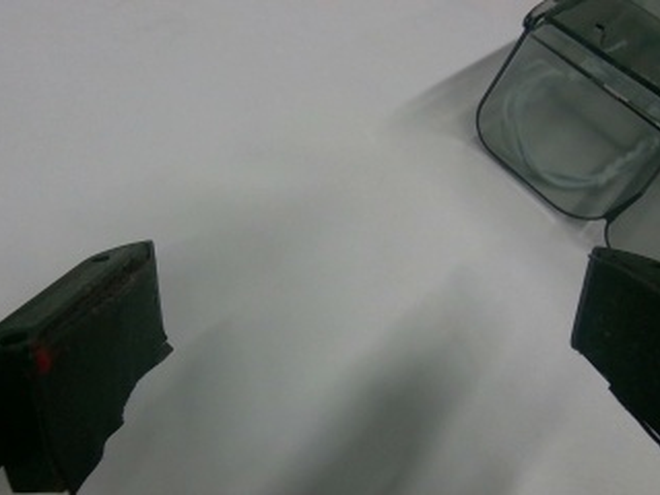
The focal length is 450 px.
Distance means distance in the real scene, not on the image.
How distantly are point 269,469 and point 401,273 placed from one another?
0.217 feet

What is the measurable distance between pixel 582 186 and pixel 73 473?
17.5 cm

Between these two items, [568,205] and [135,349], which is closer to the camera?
[135,349]

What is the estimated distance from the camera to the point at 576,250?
15.9 centimetres

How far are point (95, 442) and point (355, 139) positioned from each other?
12.5cm

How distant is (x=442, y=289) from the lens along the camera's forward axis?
5.43 inches

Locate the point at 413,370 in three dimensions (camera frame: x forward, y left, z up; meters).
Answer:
(0.123, -0.023, -0.034)

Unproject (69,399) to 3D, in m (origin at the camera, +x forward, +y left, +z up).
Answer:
(0.062, 0.036, -0.021)

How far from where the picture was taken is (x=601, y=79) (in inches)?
5.19

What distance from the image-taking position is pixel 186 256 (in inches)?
4.90

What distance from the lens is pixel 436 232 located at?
0.489 feet

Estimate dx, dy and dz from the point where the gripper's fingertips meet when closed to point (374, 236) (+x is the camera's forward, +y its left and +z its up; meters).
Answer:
(0.029, -0.005, 0.011)

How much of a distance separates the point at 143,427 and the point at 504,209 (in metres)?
0.13

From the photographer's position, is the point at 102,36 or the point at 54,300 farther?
the point at 102,36

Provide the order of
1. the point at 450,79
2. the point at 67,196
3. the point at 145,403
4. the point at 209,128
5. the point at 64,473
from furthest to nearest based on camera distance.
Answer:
the point at 450,79 > the point at 209,128 > the point at 67,196 > the point at 145,403 > the point at 64,473

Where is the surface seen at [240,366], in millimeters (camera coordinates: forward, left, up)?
(113, 23, -30)

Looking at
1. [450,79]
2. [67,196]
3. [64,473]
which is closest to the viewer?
[64,473]

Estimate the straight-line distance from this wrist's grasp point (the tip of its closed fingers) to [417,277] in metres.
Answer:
0.03

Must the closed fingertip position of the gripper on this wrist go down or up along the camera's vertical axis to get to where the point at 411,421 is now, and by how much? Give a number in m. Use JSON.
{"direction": "down", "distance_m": 0.037}

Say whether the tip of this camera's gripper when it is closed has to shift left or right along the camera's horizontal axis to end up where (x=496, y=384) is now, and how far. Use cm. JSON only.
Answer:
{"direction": "right", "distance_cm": 3.8}

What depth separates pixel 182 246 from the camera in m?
0.13

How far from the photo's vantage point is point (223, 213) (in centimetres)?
13.4

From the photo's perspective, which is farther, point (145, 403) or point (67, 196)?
point (67, 196)

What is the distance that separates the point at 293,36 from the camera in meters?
0.18

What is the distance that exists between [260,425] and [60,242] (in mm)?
72

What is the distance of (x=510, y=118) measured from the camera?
161 millimetres

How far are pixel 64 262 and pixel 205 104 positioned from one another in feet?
0.23
